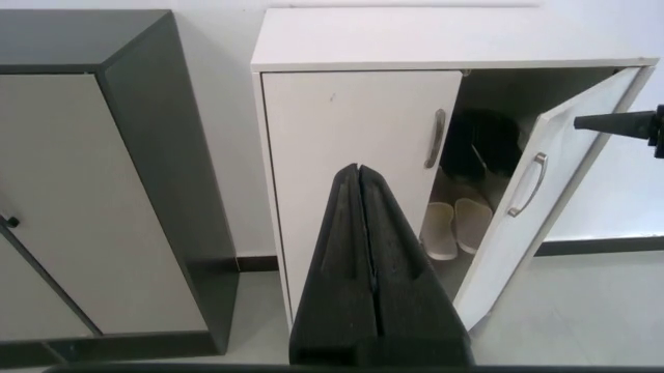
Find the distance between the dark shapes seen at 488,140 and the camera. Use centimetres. 61.5 cm.
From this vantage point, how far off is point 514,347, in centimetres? 90.3 cm.
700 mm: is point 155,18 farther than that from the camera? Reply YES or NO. NO.
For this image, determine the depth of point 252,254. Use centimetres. 101.0 cm.
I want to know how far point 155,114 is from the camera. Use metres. 0.506 m.
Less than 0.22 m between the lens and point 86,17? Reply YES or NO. NO.
